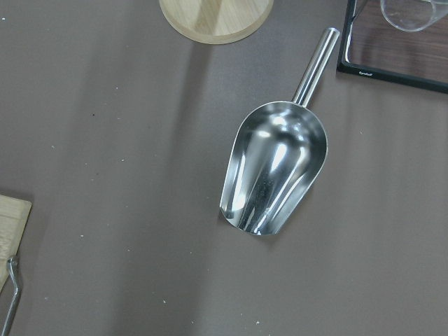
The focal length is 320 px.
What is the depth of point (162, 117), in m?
0.39
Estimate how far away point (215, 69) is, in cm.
40.4
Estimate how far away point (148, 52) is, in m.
0.41
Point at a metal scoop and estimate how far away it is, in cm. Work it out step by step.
Location: (278, 152)
Edges: (248, 232), (326, 29)
Apparent size = sqrt((326 - 248)**2 + (232 - 29)**2) = 217 px
Physical size ~ 23.9 cm
Depth = focal length * physical size / apparent size = 320 * 23.9 / 217 = 35.2 cm
